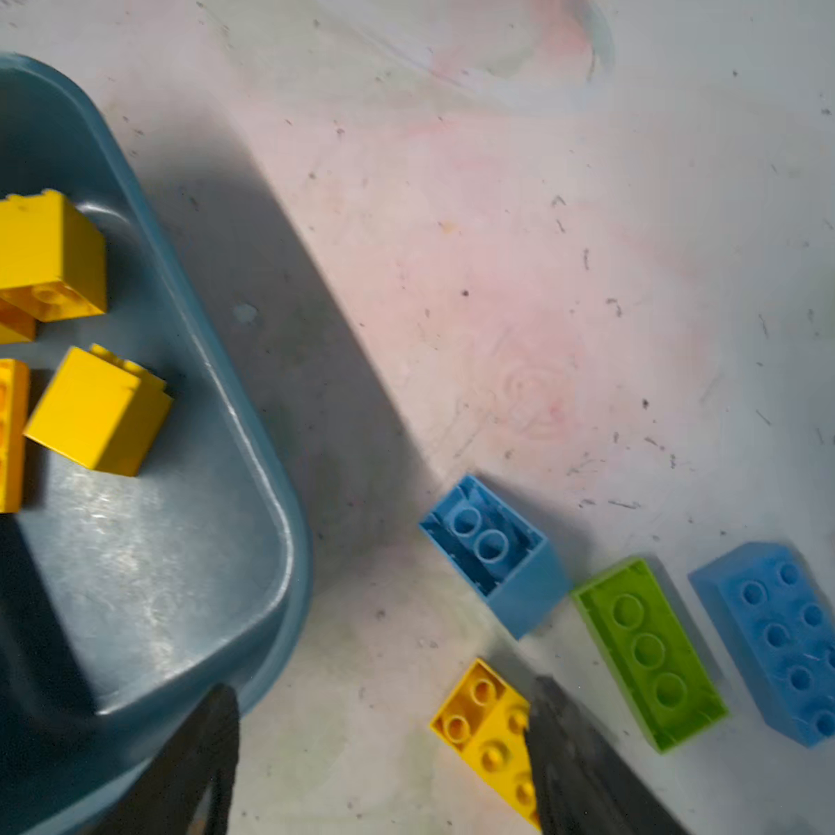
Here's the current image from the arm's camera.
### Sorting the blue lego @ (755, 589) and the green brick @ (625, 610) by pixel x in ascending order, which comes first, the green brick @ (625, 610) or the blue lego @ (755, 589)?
the green brick

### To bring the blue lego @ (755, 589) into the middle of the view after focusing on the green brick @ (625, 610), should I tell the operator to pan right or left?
right

